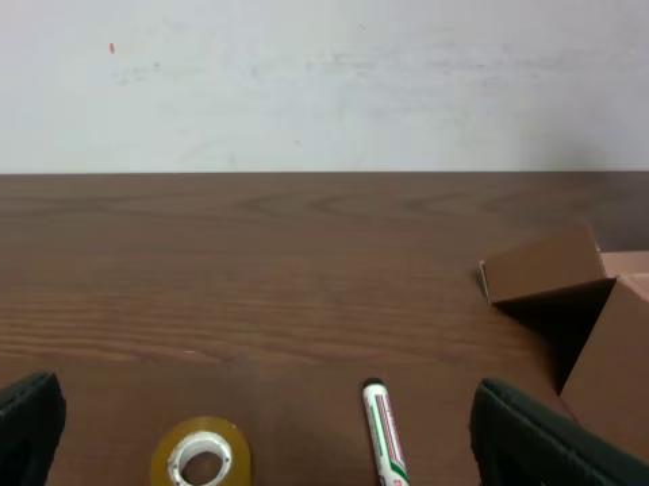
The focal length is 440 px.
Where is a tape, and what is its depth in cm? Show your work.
Pixel: (203, 434)
Opposite edges: (154, 451), (249, 451)
Apparent size = 249 - 154 = 95 px
Actual size: about 5.3 cm
Depth = focal length * actual size / apparent size = 440 * 5.3 / 95 = 24.5 cm
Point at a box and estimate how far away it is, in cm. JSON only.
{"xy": [628, 386], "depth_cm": 22.4}
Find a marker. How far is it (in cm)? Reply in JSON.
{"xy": [375, 393], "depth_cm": 27.6}
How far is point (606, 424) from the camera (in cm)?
23.9
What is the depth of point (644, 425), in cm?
21.4
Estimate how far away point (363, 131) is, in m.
0.561
